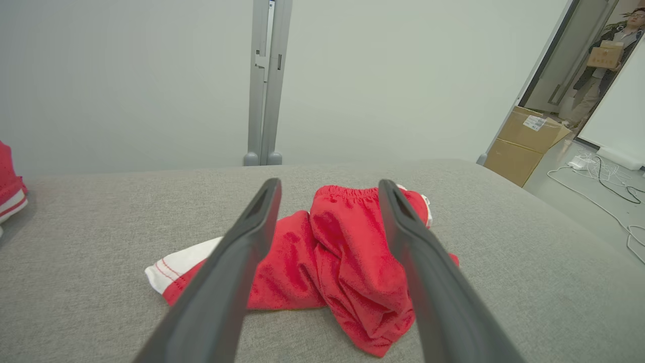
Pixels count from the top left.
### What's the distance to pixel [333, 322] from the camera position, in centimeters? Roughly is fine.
About 20 cm.

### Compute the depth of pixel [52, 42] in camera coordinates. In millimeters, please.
About 414 mm from the camera.

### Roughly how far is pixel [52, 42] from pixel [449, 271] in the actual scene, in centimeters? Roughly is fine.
approx 69 cm

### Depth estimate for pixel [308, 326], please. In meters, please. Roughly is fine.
It's 0.19 m away.

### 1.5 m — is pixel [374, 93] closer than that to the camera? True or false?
true

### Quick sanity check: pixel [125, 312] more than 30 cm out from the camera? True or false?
false

